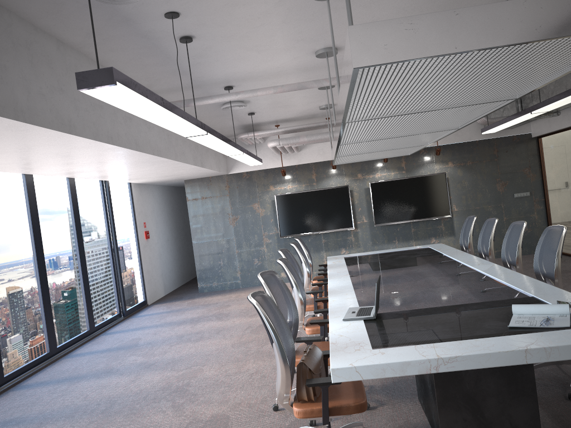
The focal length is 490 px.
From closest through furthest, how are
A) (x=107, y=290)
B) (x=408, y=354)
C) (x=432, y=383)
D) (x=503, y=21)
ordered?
1. (x=503, y=21)
2. (x=408, y=354)
3. (x=432, y=383)
4. (x=107, y=290)

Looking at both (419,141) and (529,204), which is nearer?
(419,141)

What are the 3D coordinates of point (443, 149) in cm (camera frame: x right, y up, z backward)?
(335, 137, -1052)

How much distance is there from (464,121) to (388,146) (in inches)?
71.8

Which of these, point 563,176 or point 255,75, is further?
point 563,176

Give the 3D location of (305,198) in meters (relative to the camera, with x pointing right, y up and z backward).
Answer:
(0.44, 0.34, -10.66)

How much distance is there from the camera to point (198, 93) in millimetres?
6647

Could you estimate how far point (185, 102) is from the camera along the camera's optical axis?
6.26m

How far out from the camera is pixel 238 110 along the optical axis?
8099 millimetres

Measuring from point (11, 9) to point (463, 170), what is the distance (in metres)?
9.04

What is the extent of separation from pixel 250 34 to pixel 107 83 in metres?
2.41

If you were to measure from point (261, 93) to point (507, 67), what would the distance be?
3.83m

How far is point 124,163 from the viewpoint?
662cm

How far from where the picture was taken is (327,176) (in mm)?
10736

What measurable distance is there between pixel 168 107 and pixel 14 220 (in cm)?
410

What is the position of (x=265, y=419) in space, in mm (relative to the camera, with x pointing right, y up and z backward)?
(-162, -1678, -4037)

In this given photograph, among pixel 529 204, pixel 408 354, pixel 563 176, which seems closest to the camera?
pixel 408 354

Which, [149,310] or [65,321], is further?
[149,310]

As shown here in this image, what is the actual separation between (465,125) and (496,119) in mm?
4533

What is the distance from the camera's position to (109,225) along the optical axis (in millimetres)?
9084

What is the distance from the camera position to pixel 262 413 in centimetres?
417

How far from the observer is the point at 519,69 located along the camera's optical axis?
9.31ft

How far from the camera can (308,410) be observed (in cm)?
303
